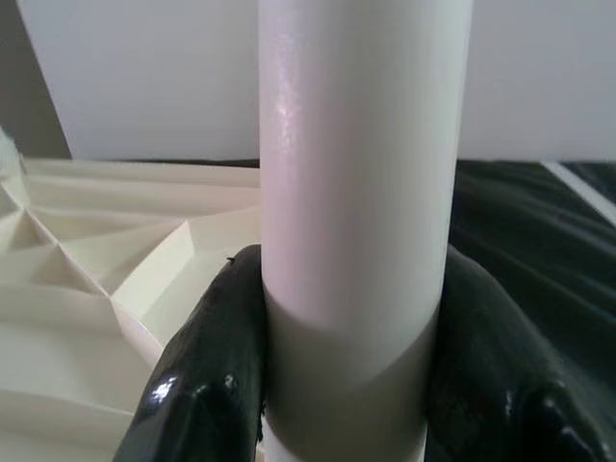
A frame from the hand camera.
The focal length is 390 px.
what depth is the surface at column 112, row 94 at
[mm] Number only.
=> 485
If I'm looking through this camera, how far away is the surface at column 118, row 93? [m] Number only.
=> 0.484
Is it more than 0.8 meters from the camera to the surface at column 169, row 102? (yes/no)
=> no
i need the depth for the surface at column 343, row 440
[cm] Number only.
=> 6.9
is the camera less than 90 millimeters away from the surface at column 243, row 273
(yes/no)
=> yes
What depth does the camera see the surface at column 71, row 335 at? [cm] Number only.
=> 26.2
